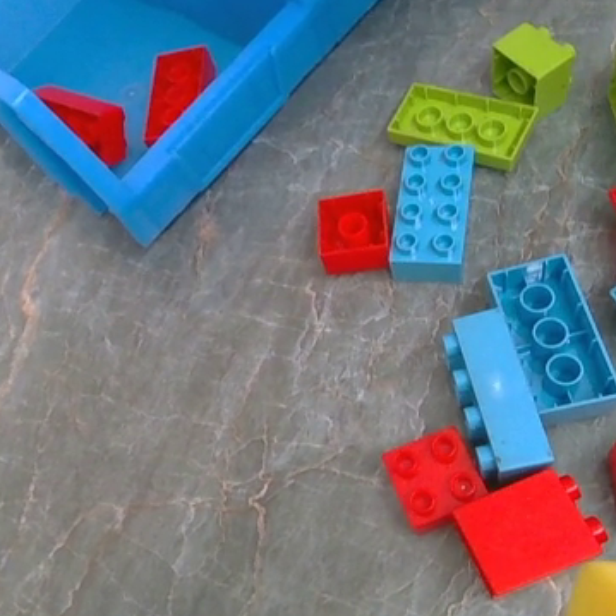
Query: If the camera image were mistakenly flipped horizontally, would the red lego at 433,477 appear to the left or right of the gripper?
Result: Left.
Query: Relative to the red lego at 433,477, is the camera's pointing error a rightward one?
Result: No.
Query: Is more or less of the containers at 198,169 found on the photo's right half than on its left half?
Result: Less.
